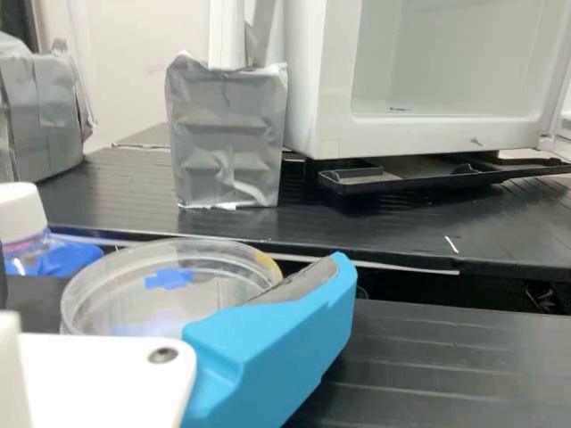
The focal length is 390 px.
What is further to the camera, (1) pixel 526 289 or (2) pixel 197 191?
(2) pixel 197 191

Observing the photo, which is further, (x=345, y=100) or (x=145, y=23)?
(x=145, y=23)

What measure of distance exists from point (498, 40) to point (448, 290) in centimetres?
37.8

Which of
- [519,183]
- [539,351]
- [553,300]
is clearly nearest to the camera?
[539,351]

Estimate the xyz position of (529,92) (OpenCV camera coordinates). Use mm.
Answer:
(281, -142, 460)

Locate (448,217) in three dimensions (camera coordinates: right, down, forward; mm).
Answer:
(135, 3, 332)

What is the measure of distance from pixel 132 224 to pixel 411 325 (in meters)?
0.22

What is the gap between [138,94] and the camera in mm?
853

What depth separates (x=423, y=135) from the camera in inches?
15.10

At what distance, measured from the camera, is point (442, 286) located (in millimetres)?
271

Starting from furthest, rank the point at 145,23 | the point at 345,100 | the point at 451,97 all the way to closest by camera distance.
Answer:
1. the point at 145,23
2. the point at 451,97
3. the point at 345,100

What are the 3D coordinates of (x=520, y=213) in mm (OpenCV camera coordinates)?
(205, 0, 349)

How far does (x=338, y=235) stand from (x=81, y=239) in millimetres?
193

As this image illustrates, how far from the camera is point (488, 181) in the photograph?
38.9 cm

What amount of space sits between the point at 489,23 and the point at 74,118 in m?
0.51

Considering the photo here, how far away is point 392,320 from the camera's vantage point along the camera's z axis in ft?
0.60

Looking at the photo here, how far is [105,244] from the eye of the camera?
29.4 cm

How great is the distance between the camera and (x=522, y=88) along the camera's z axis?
1.529 feet

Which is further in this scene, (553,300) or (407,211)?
(407,211)

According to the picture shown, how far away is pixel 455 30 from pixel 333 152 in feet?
1.12

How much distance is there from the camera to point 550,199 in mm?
392

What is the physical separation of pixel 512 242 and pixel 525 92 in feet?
0.87

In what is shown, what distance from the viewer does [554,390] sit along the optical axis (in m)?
0.15
